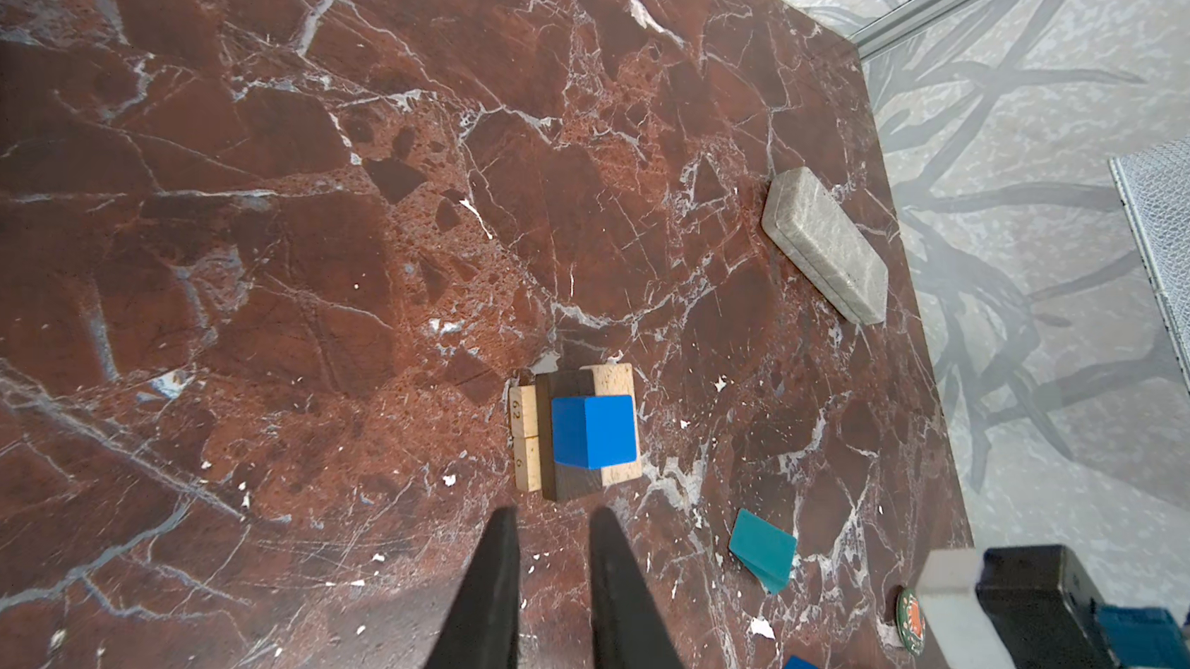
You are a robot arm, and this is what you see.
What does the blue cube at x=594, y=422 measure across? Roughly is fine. 40 mm
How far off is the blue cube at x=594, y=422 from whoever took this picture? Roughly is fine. 222 mm
